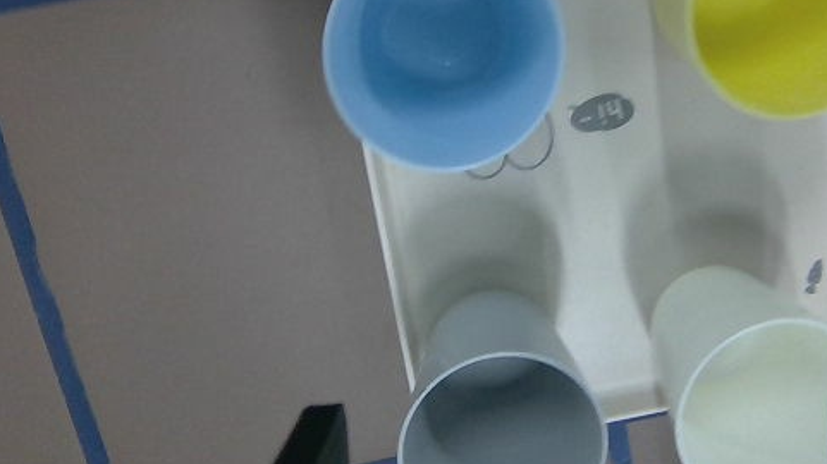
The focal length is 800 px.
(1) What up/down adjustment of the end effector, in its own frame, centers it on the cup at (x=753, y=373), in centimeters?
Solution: 7.3 centimeters down
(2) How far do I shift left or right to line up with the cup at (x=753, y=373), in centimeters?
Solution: 8.9 centimeters to the right
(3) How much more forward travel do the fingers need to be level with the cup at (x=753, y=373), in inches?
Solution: 7.5 inches
